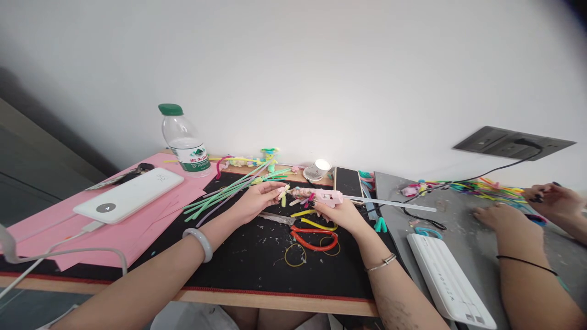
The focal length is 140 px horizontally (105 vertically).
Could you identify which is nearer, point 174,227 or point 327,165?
point 174,227

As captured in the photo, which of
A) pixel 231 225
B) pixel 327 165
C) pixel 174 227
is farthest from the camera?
pixel 327 165

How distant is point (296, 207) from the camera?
1.167ft

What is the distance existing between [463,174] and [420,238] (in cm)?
39.6

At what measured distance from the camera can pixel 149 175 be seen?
1.039 feet

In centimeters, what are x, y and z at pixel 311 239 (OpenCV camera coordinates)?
(3.7, 20.2, 29.5)

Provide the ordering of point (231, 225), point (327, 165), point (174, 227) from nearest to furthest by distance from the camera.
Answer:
point (231, 225), point (174, 227), point (327, 165)

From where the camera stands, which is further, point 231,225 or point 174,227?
point 174,227

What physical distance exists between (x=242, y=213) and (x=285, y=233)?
0.113m

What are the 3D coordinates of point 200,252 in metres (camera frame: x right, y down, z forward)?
(-0.134, 0.167, 0.209)

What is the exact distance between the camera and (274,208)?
1.128 ft

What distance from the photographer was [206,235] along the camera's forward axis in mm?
229

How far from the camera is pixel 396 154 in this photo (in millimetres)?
651

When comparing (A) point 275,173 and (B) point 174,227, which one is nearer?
(B) point 174,227

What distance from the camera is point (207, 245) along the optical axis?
215 mm

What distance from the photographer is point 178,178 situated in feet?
1.121

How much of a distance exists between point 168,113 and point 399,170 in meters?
0.689

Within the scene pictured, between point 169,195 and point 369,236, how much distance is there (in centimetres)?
43.1

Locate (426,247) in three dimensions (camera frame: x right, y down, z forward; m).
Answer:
(0.269, 0.221, 0.293)

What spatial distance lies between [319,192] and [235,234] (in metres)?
0.196

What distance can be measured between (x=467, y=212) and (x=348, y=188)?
36.9 cm

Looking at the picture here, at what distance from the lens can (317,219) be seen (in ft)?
1.114

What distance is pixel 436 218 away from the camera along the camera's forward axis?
390 millimetres
